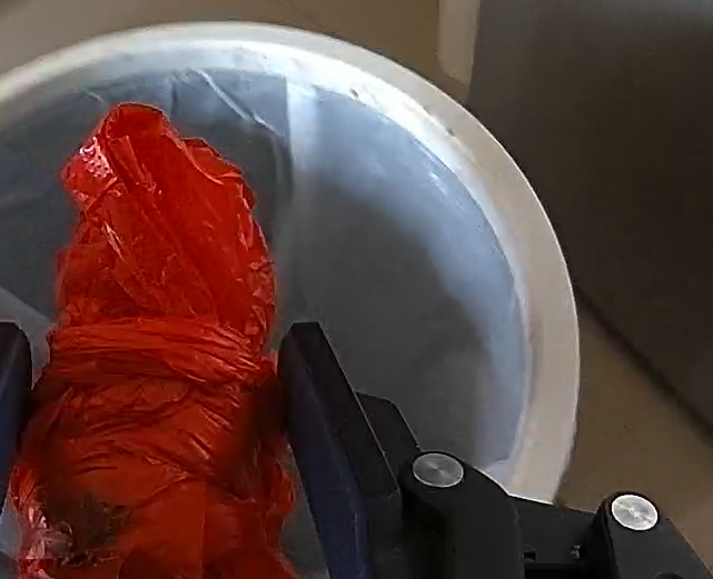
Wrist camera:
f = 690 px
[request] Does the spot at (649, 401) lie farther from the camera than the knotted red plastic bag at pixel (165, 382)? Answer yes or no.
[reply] yes
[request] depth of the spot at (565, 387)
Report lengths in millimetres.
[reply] 174 millimetres
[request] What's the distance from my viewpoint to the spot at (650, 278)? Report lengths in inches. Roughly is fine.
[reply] 23 inches
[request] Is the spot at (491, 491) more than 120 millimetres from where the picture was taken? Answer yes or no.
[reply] no
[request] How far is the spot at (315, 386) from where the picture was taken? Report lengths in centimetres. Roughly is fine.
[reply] 10 centimetres
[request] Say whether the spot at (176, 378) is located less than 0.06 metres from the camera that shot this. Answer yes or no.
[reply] no
